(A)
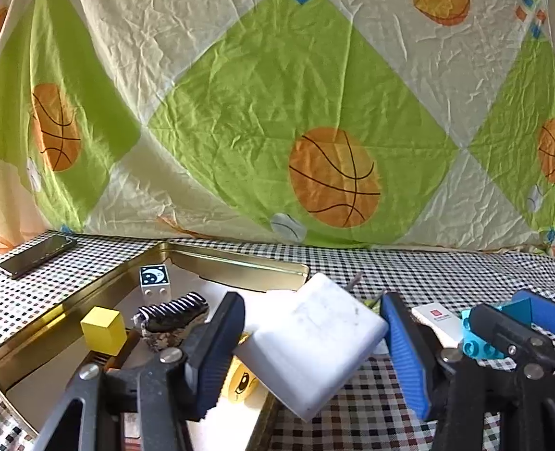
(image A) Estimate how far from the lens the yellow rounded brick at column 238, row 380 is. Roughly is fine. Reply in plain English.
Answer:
The scene depth at the yellow rounded brick at column 238, row 380 is 7 inches.
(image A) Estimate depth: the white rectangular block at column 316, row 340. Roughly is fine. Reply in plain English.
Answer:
By my estimate, the white rectangular block at column 316, row 340 is 4 inches from the camera.
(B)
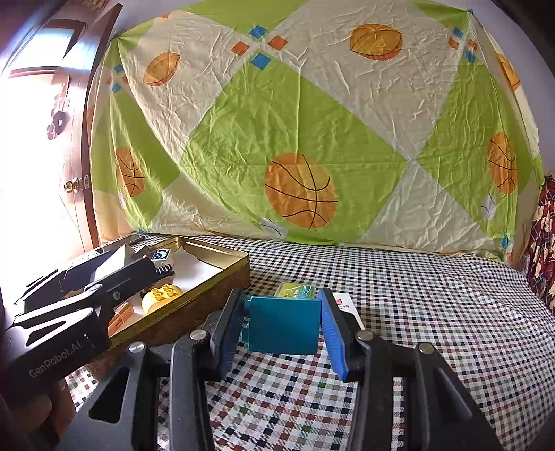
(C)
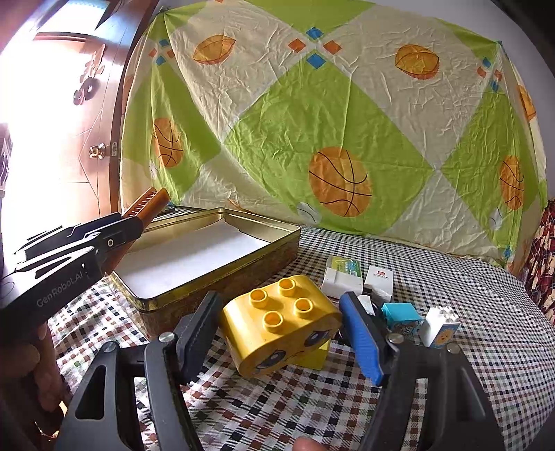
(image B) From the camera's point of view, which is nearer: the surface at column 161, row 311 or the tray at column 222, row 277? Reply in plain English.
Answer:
In the depth comparison of the surface at column 161, row 311 and the tray at column 222, row 277, the closer one is the surface at column 161, row 311.
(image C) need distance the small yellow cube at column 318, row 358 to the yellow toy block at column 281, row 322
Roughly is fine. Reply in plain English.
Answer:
The yellow toy block at column 281, row 322 lies at a distance from the small yellow cube at column 318, row 358 of about 4 inches.
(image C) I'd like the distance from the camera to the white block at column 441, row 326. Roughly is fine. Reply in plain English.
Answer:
The white block at column 441, row 326 appears at a camera distance of 6 inches.
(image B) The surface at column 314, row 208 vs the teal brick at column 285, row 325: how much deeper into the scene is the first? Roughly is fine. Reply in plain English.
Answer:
The difference in camera distance, the surface at column 314, row 208 minus the teal brick at column 285, row 325, is 13 inches.
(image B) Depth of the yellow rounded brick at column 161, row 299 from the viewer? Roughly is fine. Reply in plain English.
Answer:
By my estimate, the yellow rounded brick at column 161, row 299 is 9 inches from the camera.
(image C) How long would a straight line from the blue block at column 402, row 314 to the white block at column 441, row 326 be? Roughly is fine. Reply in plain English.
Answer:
Straight-line distance, the blue block at column 402, row 314 to the white block at column 441, row 326: 2 inches.
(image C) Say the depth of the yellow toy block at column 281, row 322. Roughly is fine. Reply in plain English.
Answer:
The camera is separated from the yellow toy block at column 281, row 322 by 3 inches.
